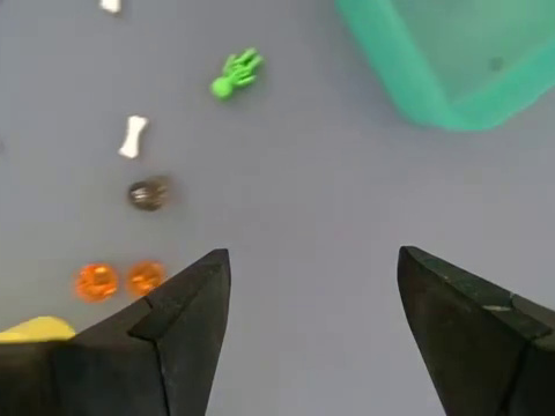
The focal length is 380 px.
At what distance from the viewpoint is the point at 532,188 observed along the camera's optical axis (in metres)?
0.251

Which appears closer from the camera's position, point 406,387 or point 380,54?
point 380,54

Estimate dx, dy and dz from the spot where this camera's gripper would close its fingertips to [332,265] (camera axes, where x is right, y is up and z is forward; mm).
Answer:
(26, -19, 137)

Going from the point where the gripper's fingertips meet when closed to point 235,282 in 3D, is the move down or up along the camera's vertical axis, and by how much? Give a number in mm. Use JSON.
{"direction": "down", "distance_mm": 30}

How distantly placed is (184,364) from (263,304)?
0.587ft

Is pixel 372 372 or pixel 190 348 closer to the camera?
pixel 190 348

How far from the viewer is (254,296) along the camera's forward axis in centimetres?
24.4

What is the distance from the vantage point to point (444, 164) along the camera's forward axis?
9.64 inches

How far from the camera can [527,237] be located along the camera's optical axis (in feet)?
0.832

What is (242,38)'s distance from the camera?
0.229m

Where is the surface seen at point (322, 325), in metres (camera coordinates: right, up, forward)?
(0.030, -0.078, 0.249)

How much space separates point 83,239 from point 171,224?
56mm

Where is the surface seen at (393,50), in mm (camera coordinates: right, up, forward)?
(59, 80, 189)

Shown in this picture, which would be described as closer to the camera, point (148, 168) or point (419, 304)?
point (419, 304)

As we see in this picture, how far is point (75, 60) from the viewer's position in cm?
22.4

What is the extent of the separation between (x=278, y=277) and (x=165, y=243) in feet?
0.246

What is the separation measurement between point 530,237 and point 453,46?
138 mm

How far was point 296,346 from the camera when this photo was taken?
249 millimetres

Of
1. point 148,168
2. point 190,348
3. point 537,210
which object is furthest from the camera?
point 537,210

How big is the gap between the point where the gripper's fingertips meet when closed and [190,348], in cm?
4.6

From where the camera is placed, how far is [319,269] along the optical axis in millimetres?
246

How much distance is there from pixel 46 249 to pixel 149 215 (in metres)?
0.068

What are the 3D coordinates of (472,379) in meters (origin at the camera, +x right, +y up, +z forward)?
(0.038, -0.033, 0.072)

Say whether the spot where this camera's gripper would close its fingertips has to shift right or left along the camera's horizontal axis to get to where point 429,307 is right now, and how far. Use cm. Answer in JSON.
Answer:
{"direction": "right", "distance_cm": 2.5}

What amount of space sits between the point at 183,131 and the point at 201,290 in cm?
17.1

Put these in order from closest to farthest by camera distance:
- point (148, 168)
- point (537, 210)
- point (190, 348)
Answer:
point (190, 348), point (148, 168), point (537, 210)

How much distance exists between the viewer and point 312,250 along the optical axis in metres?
0.244
